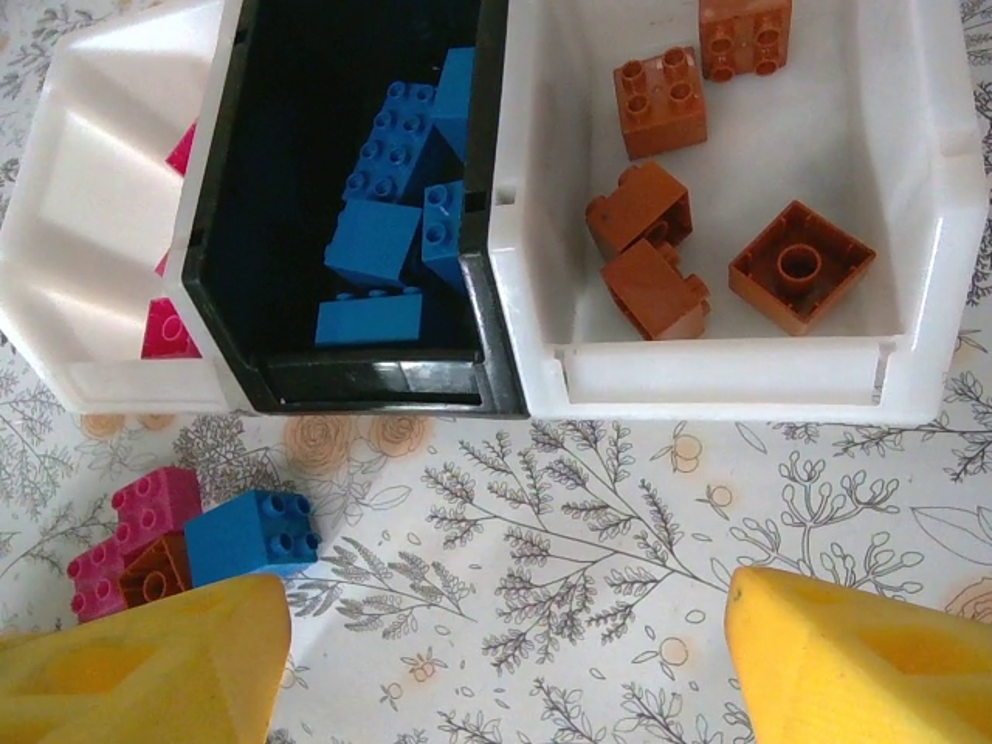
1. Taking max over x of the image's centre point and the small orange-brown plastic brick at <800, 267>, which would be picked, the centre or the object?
the object
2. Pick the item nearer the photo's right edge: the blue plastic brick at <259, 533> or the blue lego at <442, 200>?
the blue lego
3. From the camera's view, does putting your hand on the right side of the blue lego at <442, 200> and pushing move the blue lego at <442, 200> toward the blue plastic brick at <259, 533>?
yes
